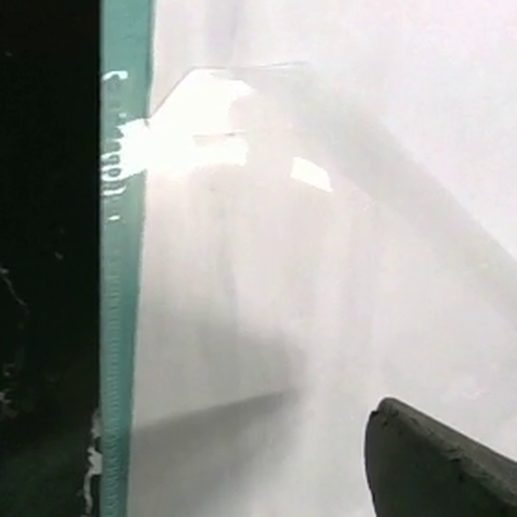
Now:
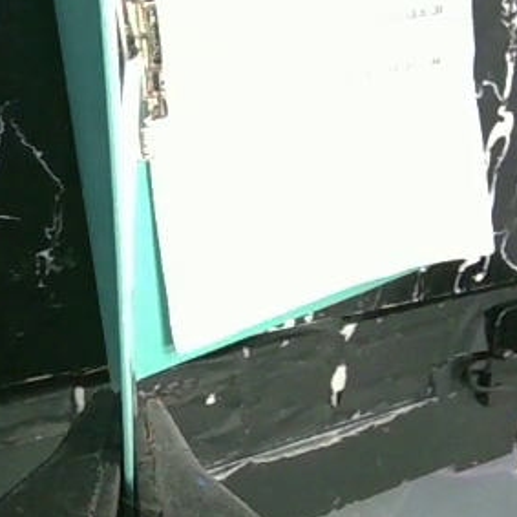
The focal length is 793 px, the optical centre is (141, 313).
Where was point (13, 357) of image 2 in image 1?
out of view
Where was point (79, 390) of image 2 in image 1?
out of view
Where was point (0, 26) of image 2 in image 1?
out of view
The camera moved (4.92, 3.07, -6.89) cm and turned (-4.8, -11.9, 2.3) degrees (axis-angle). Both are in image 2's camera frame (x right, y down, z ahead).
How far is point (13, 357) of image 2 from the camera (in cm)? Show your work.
Match in image 1: out of view, so can't triangulate
Depth by eye ≈ 33.9 cm
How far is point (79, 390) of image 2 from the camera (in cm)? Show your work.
Match in image 1: out of view, so can't triangulate
Depth by eye ≈ 36.3 cm
